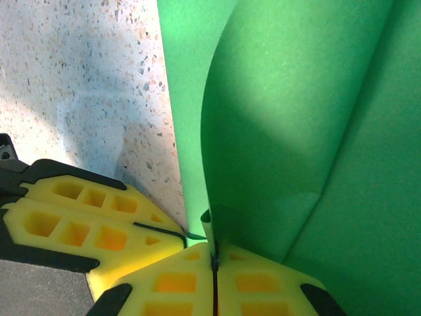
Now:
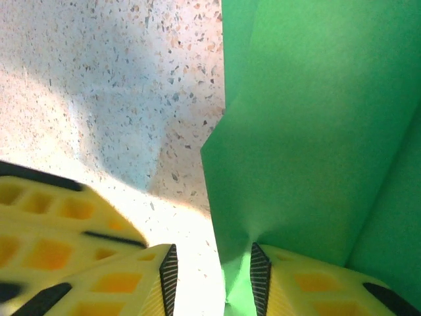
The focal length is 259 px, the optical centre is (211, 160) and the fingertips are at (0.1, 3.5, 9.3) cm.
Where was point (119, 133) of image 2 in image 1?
[96, 127]
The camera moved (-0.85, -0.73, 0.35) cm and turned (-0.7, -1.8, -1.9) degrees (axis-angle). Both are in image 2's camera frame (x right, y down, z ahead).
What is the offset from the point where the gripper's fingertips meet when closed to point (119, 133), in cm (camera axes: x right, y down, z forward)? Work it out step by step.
Match in image 1: (96, 127)
Lens distortion: small, but the point shifts too little to triangulate reliably
Estimated depth ≈ 14.0 cm
Right of the camera = (x - centre x) · depth / focal length = (119 - 211) · 14.0 / 259 = -5.0 cm
Down from the camera = (y - centre y) · depth / focal length = (133 - 160) · 14.0 / 259 = -1.5 cm
Offset = (right, down, depth) - fingertips = (-5.0, -1.5, 14.0) - (0.1, 3.5, 9.3) = (-5.1, -5.0, 4.7) cm
Between the fingers? no
